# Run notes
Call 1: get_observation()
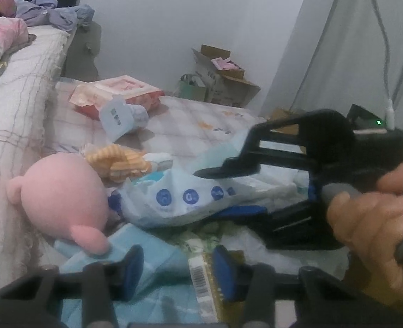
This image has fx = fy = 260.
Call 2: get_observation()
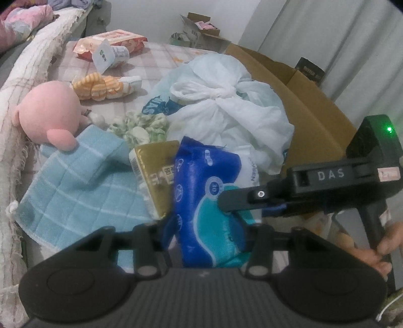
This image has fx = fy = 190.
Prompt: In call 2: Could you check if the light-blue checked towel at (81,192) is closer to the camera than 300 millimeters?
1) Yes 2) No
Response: 1) Yes

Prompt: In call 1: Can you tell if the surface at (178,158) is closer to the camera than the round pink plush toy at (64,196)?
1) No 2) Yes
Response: 1) No

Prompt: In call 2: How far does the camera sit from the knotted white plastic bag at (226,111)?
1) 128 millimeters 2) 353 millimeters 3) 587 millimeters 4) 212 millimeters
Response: 4) 212 millimeters

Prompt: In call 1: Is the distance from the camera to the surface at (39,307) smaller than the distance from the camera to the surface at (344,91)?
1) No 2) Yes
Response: 2) Yes

